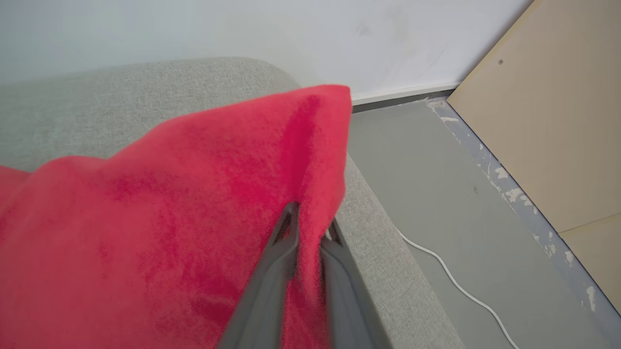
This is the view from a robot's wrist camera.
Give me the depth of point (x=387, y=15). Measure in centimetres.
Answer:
About 52.2 centimetres
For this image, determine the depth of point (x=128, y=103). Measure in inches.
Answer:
About 9.2 inches
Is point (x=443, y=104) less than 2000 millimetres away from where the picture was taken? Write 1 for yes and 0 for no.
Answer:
1
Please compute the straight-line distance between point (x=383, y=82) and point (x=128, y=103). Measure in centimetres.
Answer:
About 68.0 centimetres
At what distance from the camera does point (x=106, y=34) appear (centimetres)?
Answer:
About 32.2 centimetres
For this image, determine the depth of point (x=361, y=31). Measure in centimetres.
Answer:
About 52.9 centimetres
